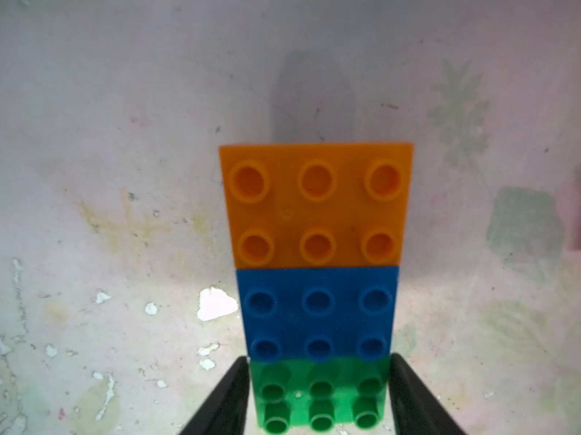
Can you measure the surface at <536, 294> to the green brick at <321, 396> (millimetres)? 114 millimetres
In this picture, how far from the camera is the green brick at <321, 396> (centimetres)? 8.7 centimetres
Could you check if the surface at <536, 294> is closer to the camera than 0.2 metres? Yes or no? Yes
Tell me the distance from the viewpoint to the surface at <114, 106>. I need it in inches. 3.9 inches
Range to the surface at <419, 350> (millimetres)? 123 millimetres
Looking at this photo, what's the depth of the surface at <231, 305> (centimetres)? 12.3 centimetres
